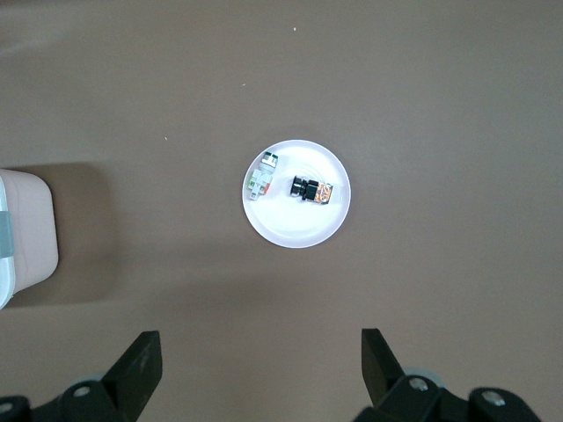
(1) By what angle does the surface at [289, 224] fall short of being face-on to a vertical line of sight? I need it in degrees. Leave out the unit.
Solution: 1
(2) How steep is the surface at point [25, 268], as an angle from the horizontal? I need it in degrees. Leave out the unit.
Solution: 76
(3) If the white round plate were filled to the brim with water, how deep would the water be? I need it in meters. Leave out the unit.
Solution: 0.014
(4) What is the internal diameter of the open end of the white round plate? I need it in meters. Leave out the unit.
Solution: 0.175
